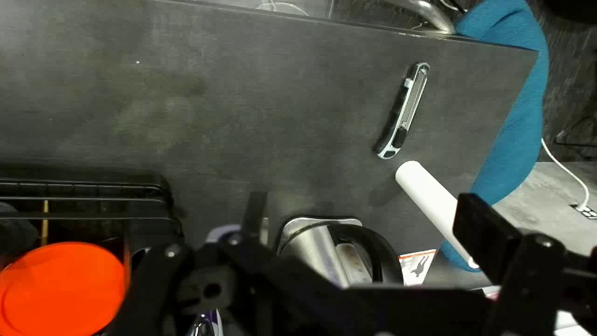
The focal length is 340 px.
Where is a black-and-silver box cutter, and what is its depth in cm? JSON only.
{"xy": [404, 115], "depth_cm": 54.4}
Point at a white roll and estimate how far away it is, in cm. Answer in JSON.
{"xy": [432, 200], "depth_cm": 55.9}
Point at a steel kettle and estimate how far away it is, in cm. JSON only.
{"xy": [315, 252], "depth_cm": 58.5}
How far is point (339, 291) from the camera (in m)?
0.085
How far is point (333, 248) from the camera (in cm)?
57.7
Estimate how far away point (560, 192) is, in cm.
185.9
